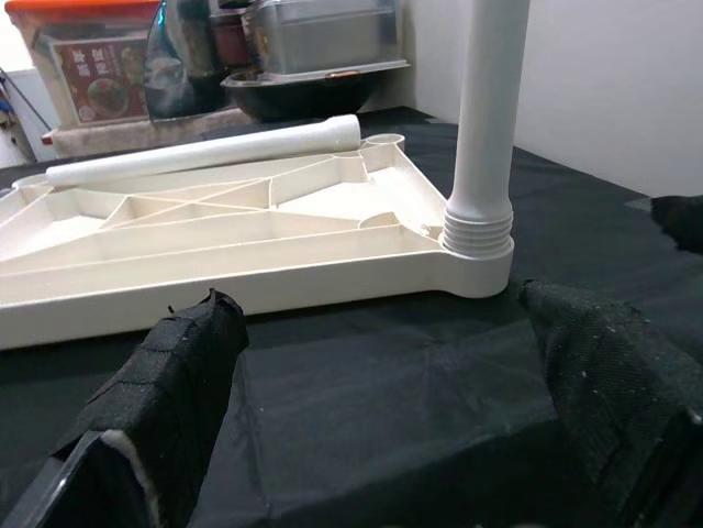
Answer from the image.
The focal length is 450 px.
1. Looking at this photo, what's the depth of the surface at (x=486, y=431)?
a) 21.9 cm b) 46.6 cm
a
2. If you measured from the camera, would the surface at (x=434, y=125) or the surface at (x=47, y=208) be closer?
a) the surface at (x=434, y=125) b) the surface at (x=47, y=208)
b
3. Ranking the surface at (x=591, y=78) and the surface at (x=426, y=430) by distance from the camera, which comes out farther?
a) the surface at (x=426, y=430) b) the surface at (x=591, y=78)
b
4. In terms of depth, which comes first from the camera: the surface at (x=443, y=397) or the surface at (x=355, y=310)?
a) the surface at (x=355, y=310) b) the surface at (x=443, y=397)
b
5. Kindly provide the distance between the surface at (x=591, y=78) and the surface at (x=443, y=397).
a) 45.8 cm b) 76.2 cm c) 27.6 cm d) 16.6 cm
a
6. Between the surface at (x=486, y=431) and the surface at (x=47, y=208), how far is it?
a) 93.0 cm b) 51.9 cm
b
